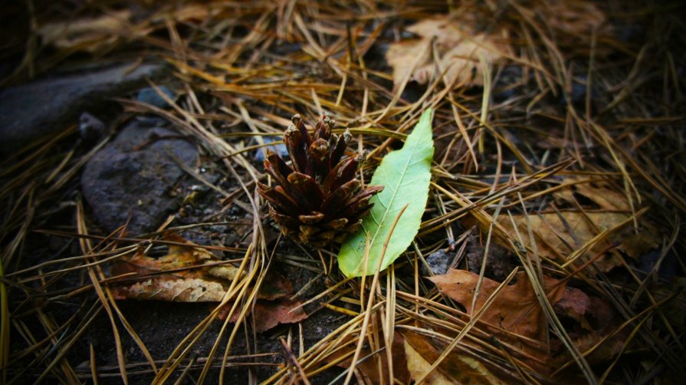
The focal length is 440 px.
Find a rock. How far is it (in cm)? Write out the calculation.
Pixel: (136, 177)
Edge pixels: (98, 222), (176, 133)
Apparent span = sqrt((176 - 98)^2 + (222 - 133)^2) = 118 px
Actual span: about 5.0 cm
Depth = focal length * actual span / apparent span = 440 * 5.0 / 118 = 18.6 cm
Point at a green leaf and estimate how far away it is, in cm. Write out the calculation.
Pixel: (392, 200)
Edge pixels: (359, 275), (430, 110)
Apparent span = sqrt((430 - 359)^2 + (275 - 110)^2) = 180 px
Actual span: about 6.4 cm
Depth = focal length * actual span / apparent span = 440 * 6.4 / 180 = 15.6 cm
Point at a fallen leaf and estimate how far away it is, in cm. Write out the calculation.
Pixel: (582, 234)
Edge pixels: (497, 220), (658, 243)
Apparent span = sqrt((658 - 497)^2 + (243 - 220)^2) = 163 px
Actual span: about 6.1 cm
Depth = focal length * actual span / apparent span = 440 * 6.1 / 163 = 16.5 cm
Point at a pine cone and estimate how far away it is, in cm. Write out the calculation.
Pixel: (316, 185)
Edge pixels: (299, 115), (325, 244)
Apparent span = sqrt((325 - 299)^2 + (244 - 115)^2) = 132 px
Actual span: about 4.4 cm
Depth = focal length * actual span / apparent span = 440 * 4.4 / 132 = 14.7 cm
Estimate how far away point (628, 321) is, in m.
0.139
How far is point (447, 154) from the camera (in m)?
0.184
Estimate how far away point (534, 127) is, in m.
0.209
